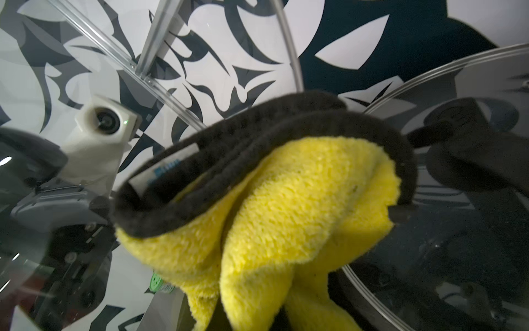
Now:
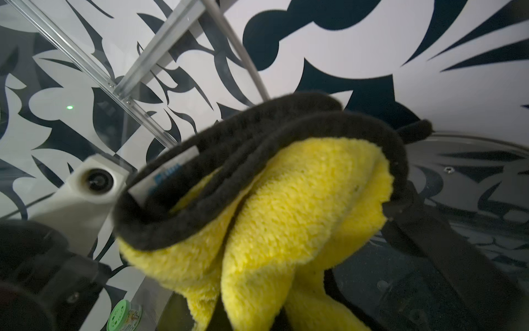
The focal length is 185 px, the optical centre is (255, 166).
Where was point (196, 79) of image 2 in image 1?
[209, 41]
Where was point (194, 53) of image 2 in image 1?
[204, 9]
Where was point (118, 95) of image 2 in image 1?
[139, 75]
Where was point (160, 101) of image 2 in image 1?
[178, 75]
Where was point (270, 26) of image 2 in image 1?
out of view
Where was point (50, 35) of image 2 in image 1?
[75, 22]
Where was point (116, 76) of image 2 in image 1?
[136, 55]
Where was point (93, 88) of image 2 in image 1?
[118, 71]
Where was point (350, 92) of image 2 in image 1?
[385, 16]
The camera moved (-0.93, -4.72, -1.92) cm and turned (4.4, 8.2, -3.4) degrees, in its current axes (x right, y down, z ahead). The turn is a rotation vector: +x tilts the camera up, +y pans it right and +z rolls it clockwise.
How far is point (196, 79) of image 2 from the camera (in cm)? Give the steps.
Same point in image 1: (209, 41)
Lens distortion: small, but non-square pixels can throw off triangulation
Depth by eye ≈ 44.5 cm
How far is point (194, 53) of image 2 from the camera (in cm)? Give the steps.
Same point in image 1: (204, 9)
Lens distortion: small, but non-square pixels can throw off triangulation
Depth by eye ≈ 39.4 cm
